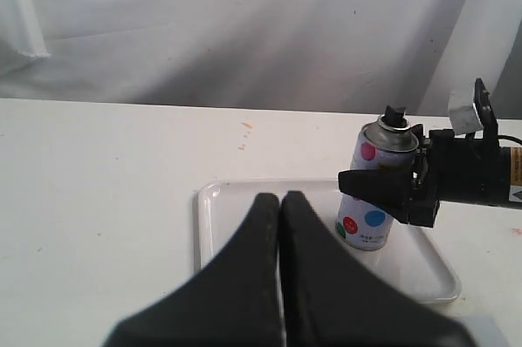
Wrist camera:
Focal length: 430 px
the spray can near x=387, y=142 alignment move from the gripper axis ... right: 11 centimeters and down: 9 centimeters
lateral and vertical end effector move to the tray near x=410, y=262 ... right: 15 centimeters and down: 24 centimeters
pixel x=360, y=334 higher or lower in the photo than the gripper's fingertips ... lower
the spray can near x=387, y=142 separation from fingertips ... 33 centimeters
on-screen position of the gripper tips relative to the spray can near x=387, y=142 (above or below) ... below
